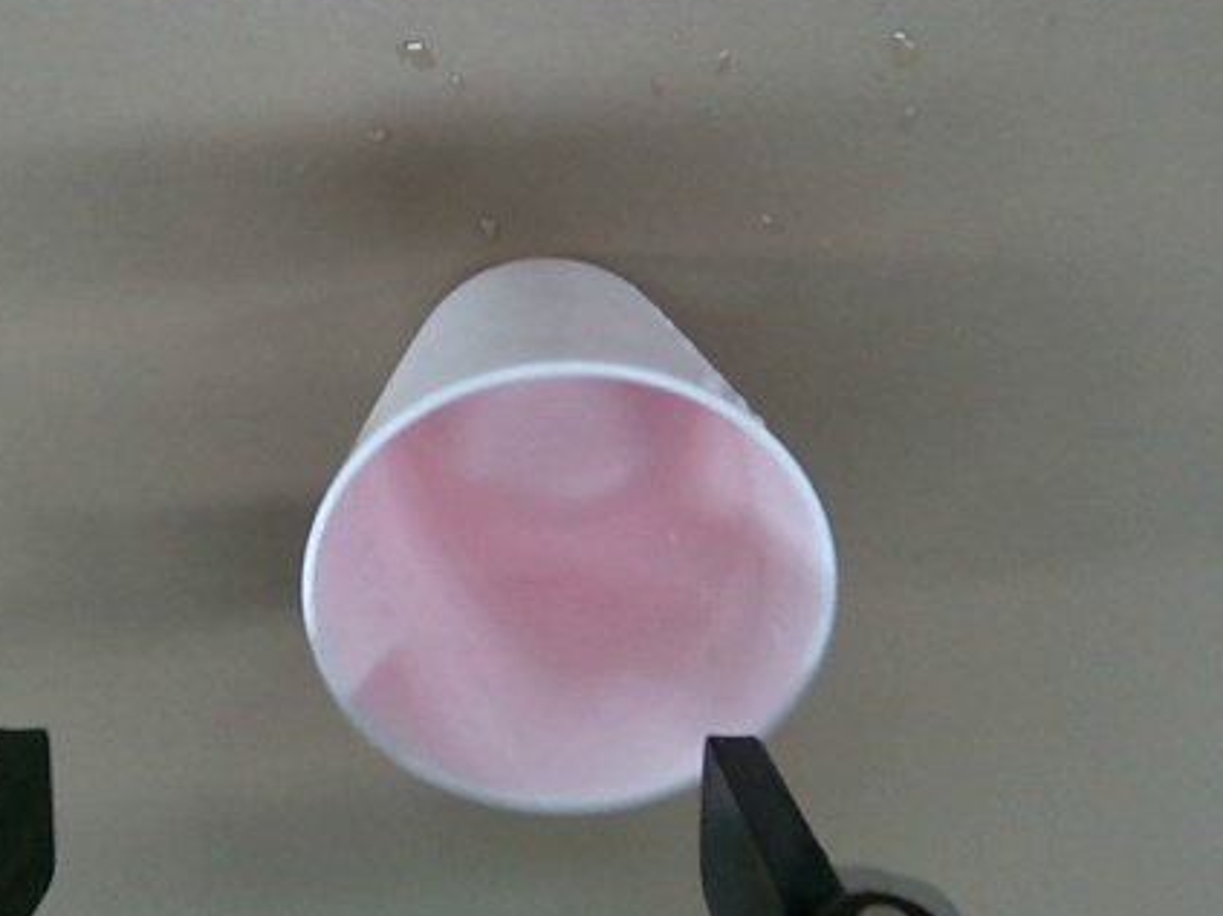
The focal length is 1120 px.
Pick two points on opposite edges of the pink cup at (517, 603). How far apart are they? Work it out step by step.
Physical size ≈ 7.2 cm
Edge pixels: (377, 743), (729, 392)
Apparent size = √((729 − 377)² + (743 − 392)²) = 497 px
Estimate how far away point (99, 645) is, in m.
0.26
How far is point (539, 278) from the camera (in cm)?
20.8
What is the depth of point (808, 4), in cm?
20.8
